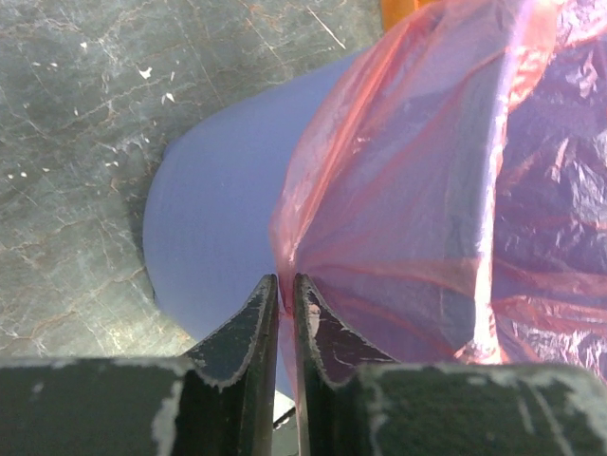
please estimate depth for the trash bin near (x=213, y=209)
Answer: Around 0.225 m.
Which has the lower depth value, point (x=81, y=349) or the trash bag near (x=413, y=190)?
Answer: The trash bag near (x=413, y=190).
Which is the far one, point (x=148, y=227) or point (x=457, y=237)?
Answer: Point (x=148, y=227).
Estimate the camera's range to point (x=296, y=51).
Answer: Around 0.425 m.
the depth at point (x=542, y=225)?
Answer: Around 0.251 m.
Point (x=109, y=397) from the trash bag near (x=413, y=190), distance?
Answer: Around 0.104 m.
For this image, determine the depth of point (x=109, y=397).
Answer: Around 0.031 m.
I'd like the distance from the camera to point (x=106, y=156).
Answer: Around 0.295 m.
